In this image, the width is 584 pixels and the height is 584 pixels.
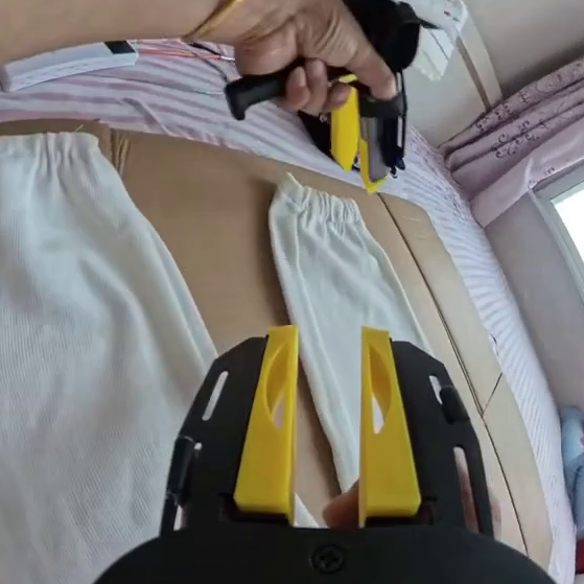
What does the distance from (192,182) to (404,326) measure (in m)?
0.367

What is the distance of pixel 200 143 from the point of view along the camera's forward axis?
0.364 m

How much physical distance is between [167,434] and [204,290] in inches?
5.03

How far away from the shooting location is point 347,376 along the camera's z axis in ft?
1.036

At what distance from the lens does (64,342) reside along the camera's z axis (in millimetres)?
172

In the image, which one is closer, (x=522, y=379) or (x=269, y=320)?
(x=269, y=320)

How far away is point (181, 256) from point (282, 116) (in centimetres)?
46.9

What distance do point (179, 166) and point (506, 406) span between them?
3.028ft

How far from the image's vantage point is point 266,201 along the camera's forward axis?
391 mm

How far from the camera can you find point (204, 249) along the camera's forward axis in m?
0.288

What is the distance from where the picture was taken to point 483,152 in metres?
1.663

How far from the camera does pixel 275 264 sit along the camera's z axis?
34.0cm

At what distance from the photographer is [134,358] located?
0.196 metres

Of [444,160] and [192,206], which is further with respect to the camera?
[444,160]

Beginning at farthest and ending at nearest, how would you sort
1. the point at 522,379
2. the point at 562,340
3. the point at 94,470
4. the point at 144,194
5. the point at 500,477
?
the point at 562,340, the point at 522,379, the point at 500,477, the point at 144,194, the point at 94,470

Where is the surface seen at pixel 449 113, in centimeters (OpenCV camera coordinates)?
(95.7, -119.0, 156.4)

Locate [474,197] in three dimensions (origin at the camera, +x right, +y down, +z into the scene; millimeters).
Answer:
(1241, -701, 1775)

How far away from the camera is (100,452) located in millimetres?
154

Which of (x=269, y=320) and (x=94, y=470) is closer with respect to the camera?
(x=94, y=470)

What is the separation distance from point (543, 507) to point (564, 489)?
0.838m

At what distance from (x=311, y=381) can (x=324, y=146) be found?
523 mm

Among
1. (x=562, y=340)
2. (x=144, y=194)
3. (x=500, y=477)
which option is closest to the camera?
(x=144, y=194)

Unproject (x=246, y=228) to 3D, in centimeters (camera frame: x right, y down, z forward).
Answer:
(-5.3, -7.4, 33.9)
